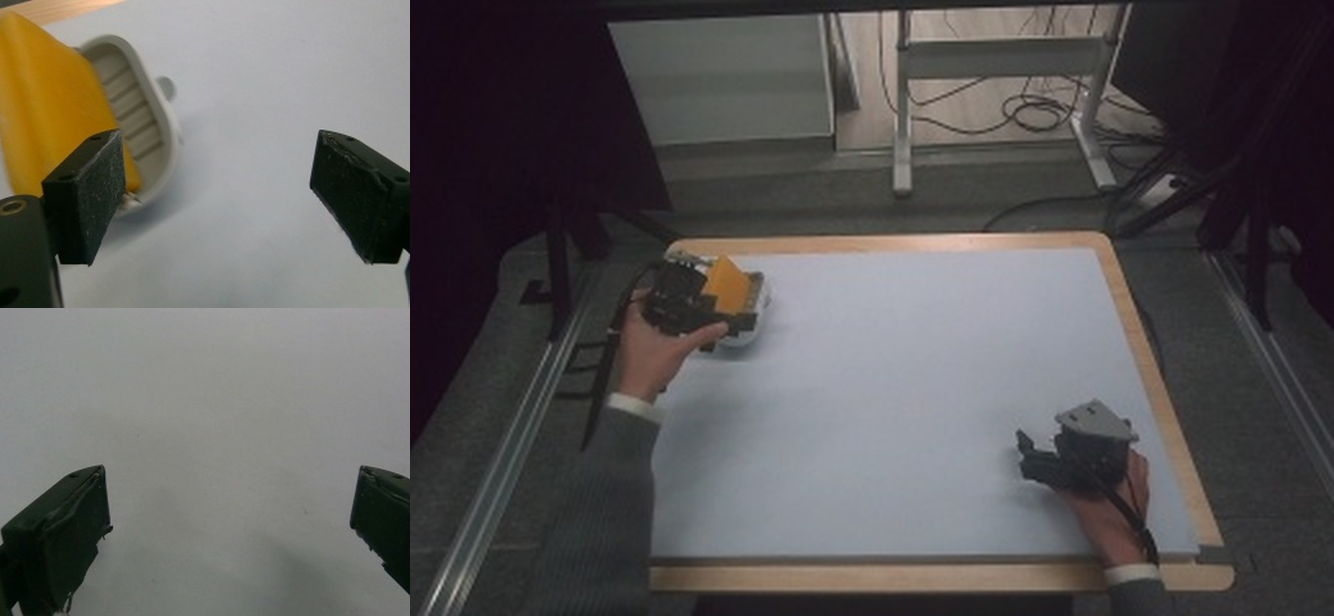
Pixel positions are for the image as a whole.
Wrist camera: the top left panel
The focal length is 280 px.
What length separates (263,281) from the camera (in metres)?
0.20

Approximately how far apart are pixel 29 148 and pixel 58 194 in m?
0.07

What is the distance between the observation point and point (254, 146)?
24.1cm

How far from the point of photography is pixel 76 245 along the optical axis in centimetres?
7.4

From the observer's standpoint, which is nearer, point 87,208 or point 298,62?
point 87,208

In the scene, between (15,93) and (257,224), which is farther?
(257,224)

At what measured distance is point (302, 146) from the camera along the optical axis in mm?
247

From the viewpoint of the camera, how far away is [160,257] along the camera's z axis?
0.20m

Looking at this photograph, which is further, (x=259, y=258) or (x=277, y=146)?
(x=277, y=146)

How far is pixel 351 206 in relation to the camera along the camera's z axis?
0.283 feet

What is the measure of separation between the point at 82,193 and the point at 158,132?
0.12m

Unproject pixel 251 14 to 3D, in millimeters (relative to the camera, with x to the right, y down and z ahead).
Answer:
(52, -154, 307)

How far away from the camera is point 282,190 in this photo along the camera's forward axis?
0.23 m

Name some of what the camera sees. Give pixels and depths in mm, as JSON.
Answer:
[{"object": "yellow sponge", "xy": [37, 101], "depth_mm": 135}]

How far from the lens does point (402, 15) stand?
33.3 centimetres

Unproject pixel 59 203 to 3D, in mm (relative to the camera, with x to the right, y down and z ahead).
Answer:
(-38, 13, 71)

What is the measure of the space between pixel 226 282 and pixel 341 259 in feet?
0.30

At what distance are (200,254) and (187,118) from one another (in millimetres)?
113
